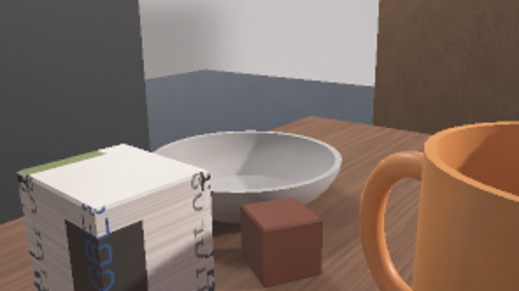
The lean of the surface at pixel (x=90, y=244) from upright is 0 degrees.
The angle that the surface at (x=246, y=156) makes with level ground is 47 degrees.
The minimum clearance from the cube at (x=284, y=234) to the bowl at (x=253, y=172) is 0.8 centimeters.
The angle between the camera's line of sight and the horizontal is 17 degrees.
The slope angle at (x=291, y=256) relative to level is 90 degrees.
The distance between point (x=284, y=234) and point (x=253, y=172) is 15.0 centimeters.
